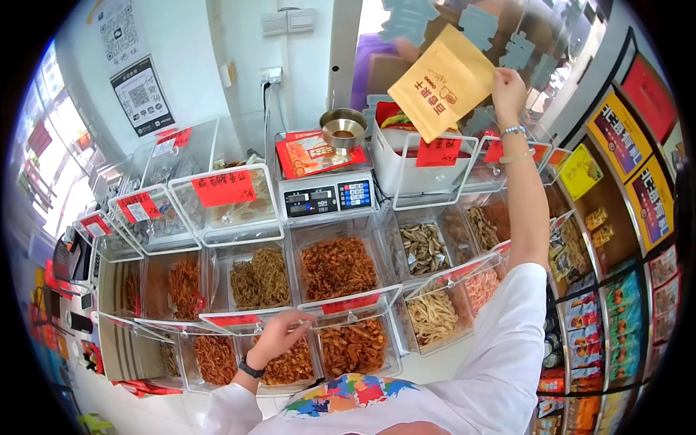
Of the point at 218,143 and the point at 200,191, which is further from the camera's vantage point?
the point at 218,143

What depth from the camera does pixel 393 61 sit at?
37.99 inches

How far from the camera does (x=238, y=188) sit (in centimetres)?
50.4

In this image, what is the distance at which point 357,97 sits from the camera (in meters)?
1.134

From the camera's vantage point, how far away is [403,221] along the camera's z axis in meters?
1.001

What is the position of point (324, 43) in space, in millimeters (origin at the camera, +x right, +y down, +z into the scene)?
(-91, -603, 622)

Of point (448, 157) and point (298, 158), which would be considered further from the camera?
point (298, 158)

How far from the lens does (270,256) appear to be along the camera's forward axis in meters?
0.803

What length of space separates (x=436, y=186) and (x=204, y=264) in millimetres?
892

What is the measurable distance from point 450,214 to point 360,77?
858 millimetres

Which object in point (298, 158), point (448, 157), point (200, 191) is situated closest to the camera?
point (200, 191)

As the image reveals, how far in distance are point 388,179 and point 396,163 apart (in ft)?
0.331

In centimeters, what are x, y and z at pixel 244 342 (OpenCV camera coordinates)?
(-39.6, 48.2, 66.8)

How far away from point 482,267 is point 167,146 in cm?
142.7

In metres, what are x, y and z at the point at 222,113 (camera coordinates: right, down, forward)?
(-0.438, -0.345, 0.622)

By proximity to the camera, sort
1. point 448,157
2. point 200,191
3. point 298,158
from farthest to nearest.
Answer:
point 298,158, point 448,157, point 200,191

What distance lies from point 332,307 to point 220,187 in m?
0.430

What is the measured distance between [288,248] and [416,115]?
53.2 centimetres

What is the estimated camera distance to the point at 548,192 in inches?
38.79

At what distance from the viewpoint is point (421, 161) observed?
2.135ft

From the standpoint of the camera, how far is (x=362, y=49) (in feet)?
3.129

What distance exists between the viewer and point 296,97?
0.799 meters
